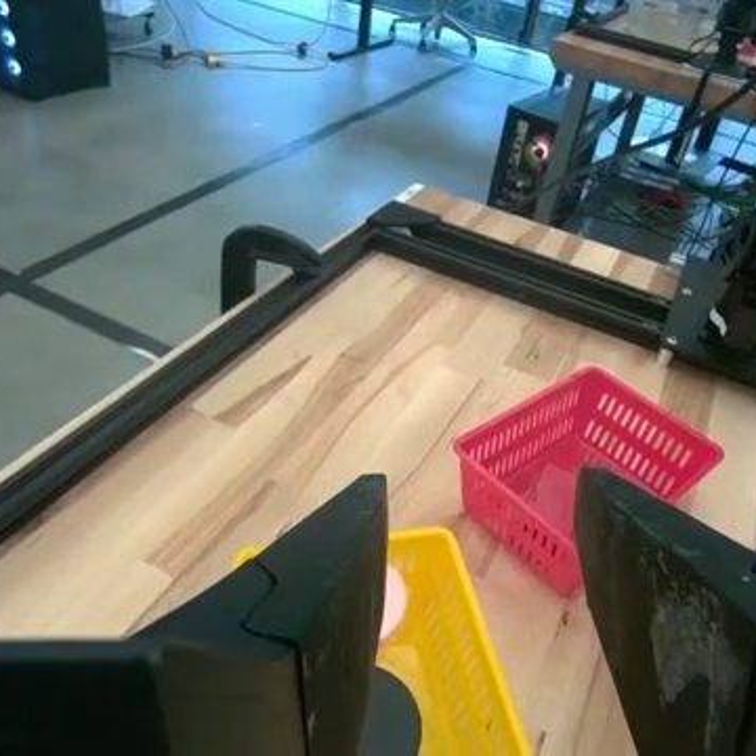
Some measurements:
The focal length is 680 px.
Are my finger tips less than 100 mm off from the orange basket at (437, 654)?
Options: No | Yes
Answer: No
Are my finger tips less than 200 mm off from the red basket at (586, 423)?
Options: Yes | No
Answer: No
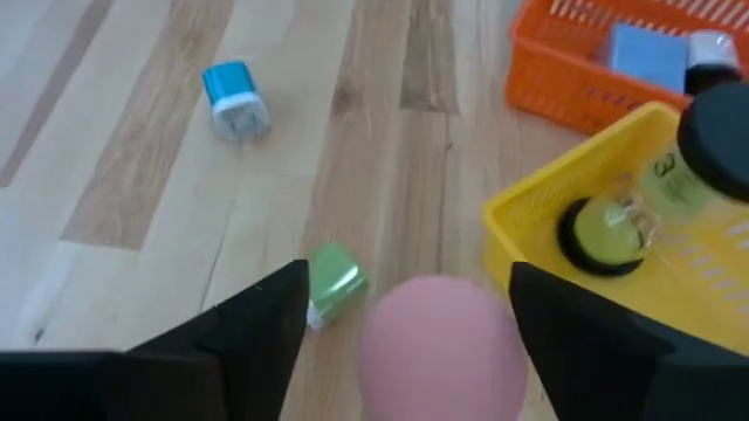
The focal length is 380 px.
Are my finger tips less than 110 mm off from the red basket at (563, 87)?
Options: No | Yes
Answer: No
Are my finger tips less than 240 mm off from the yellow basket at (687, 285)?
Options: No | Yes
Answer: Yes
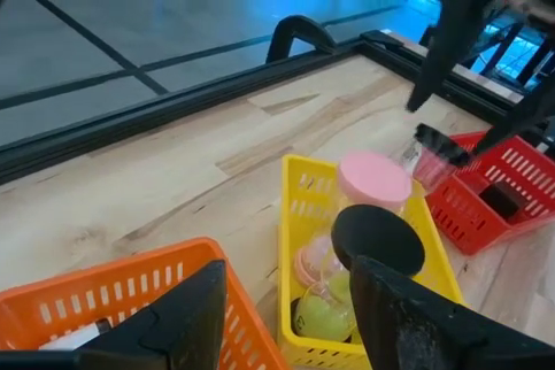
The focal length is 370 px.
Are my finger tips less than 100 mm off from the yellow basket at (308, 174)?
Options: Yes | No
Answer: No
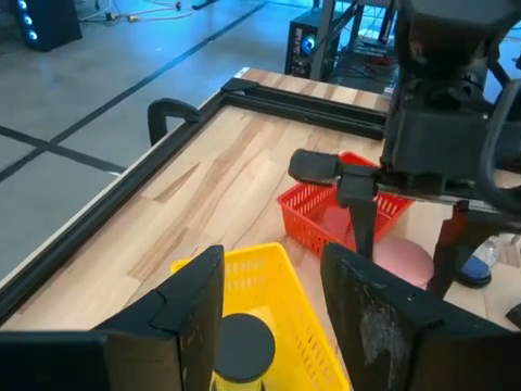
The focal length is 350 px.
Are my finger tips less than 550 mm off from the yellow basket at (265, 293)?
Options: No | Yes
Answer: Yes
